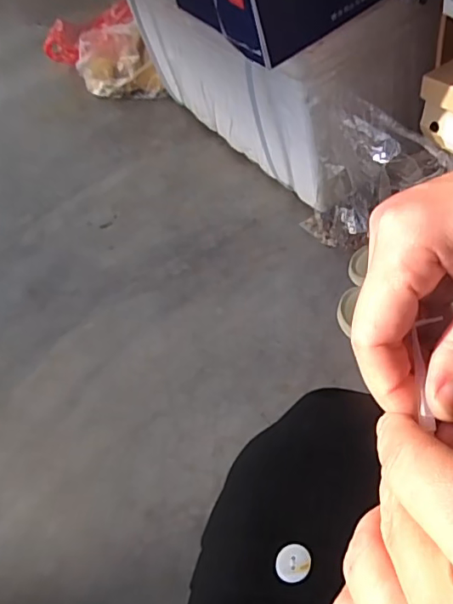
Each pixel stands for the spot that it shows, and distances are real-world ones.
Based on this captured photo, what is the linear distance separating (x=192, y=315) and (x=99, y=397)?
0.633 feet

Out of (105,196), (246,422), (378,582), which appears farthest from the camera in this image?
(105,196)

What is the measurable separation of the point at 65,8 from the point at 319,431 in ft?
4.92

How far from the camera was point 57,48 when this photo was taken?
1381 mm

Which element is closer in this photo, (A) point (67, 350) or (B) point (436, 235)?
(B) point (436, 235)

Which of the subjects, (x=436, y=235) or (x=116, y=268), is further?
(x=116, y=268)

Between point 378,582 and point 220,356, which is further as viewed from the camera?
point 220,356

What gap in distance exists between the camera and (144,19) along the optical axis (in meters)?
1.06

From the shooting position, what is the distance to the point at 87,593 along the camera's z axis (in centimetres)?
72.6

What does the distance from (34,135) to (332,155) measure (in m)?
0.74

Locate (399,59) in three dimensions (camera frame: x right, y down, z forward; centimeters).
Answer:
(28.6, -39.3, 78.6)

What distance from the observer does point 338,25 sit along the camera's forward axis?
0.69 m

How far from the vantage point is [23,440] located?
88.0 cm

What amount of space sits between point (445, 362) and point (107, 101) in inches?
50.04

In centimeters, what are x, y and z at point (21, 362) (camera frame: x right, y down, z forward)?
(-31.6, 10.1, 95.8)

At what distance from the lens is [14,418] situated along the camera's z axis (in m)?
0.91

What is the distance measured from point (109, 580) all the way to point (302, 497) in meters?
0.51

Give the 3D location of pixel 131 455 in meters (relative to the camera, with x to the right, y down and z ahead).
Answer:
(-0.124, 0.227, 0.815)

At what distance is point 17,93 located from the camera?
131.5 centimetres

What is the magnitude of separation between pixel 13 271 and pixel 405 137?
2.463ft

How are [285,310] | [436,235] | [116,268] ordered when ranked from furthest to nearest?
[116,268] → [285,310] → [436,235]

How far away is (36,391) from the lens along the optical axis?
36.26 inches

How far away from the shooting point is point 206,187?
1.07 metres
